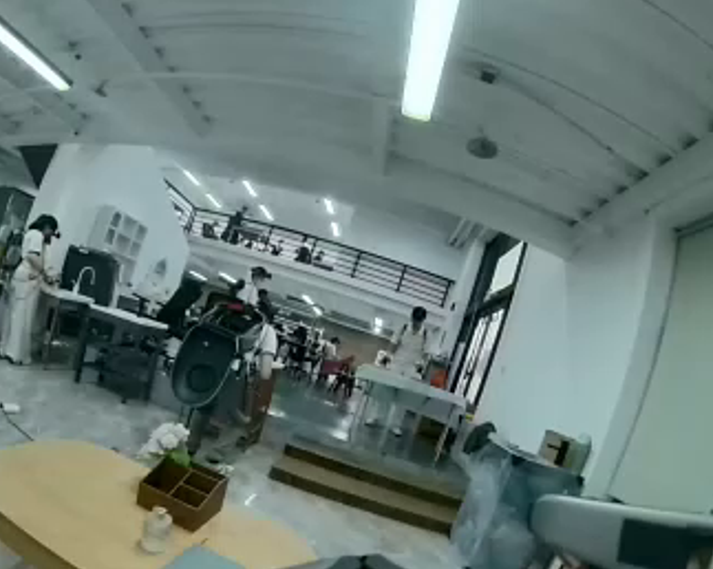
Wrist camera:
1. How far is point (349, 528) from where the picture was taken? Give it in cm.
About 161.4 cm
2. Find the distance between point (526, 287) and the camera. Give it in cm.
About 361.2 cm
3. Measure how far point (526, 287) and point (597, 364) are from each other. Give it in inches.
About 72.4 in
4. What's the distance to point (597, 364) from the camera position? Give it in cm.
About 186.5 cm
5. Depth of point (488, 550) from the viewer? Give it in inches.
About 53.6 in
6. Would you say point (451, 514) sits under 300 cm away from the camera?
Yes
